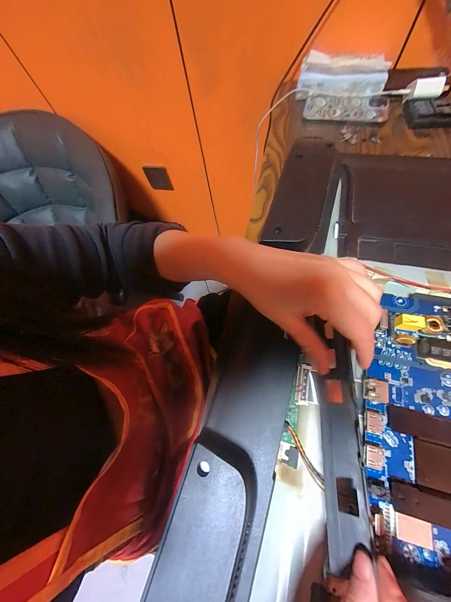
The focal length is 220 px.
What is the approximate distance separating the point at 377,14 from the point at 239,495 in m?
0.68

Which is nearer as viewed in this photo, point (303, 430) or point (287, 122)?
point (303, 430)

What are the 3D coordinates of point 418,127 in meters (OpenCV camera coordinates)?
(0.316, -0.283, 0.364)

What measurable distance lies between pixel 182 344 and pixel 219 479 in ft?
0.74

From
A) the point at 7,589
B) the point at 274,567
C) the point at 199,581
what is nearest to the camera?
the point at 7,589

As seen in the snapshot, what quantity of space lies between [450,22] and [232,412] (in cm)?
62.6

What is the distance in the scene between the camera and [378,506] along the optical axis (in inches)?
6.65

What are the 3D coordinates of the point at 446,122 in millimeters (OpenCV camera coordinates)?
(352, -284, 355)

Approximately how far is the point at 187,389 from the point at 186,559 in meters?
0.24

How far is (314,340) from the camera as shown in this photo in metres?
0.17

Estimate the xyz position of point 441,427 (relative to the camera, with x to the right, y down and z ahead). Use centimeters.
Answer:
(17.3, 10.1, 17.9)

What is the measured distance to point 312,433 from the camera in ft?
0.67

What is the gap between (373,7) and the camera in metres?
0.35

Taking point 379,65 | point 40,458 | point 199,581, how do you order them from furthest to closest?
point 379,65
point 40,458
point 199,581

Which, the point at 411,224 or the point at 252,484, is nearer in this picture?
the point at 252,484

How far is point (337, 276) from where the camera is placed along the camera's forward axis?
15.2 cm

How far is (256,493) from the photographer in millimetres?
191

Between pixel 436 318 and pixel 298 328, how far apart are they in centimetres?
13.7

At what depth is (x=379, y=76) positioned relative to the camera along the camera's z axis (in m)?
0.36

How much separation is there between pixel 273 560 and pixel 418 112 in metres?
0.61

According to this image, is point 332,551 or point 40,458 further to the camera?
point 40,458

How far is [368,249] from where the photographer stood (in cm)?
26.0

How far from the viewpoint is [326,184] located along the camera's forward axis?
0.28m
